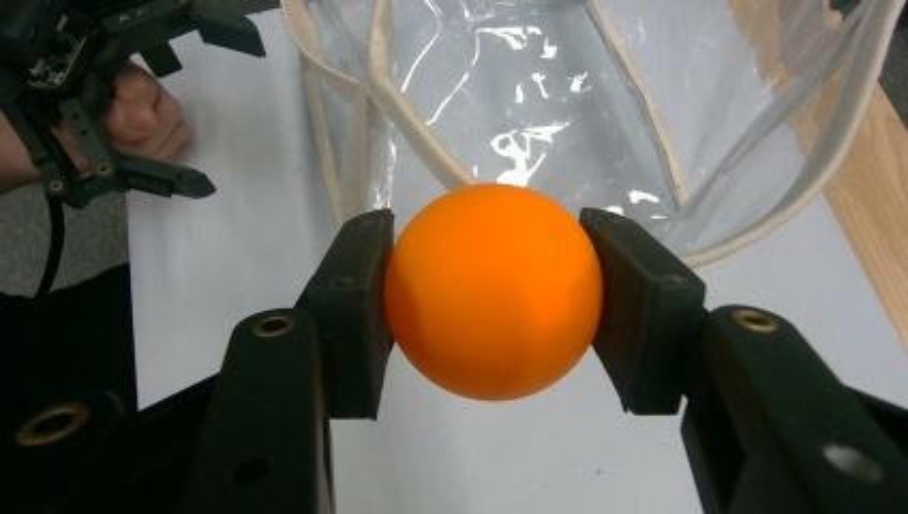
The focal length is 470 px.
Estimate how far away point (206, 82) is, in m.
0.374
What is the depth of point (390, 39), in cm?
13.0
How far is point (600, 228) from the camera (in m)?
0.099
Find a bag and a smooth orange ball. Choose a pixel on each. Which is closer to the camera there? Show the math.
Bag: at (662, 110), depth ≈ 34.8 cm
Smooth orange ball: at (493, 277), depth ≈ 8.5 cm
Compare the depths: 8.5 < 34.8
Closer: smooth orange ball
